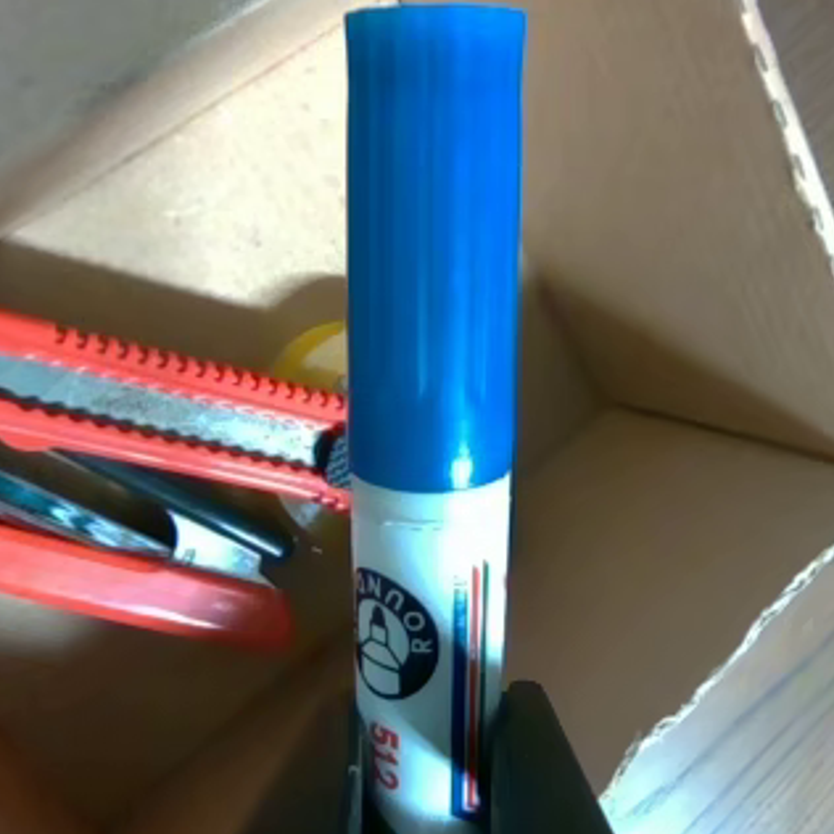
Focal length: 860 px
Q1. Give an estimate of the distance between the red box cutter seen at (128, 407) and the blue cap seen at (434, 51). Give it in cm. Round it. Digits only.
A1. 12

